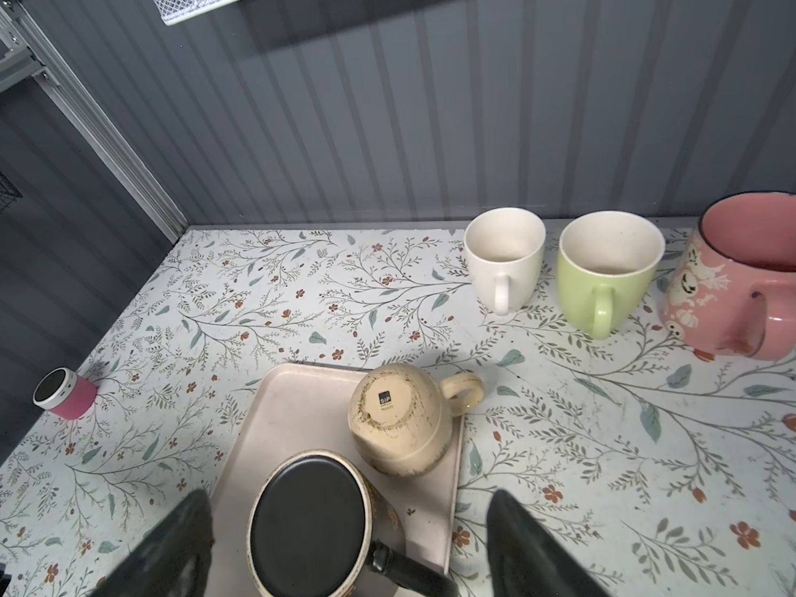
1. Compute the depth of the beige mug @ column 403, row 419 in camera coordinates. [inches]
12.3
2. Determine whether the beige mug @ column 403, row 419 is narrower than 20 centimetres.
Yes.
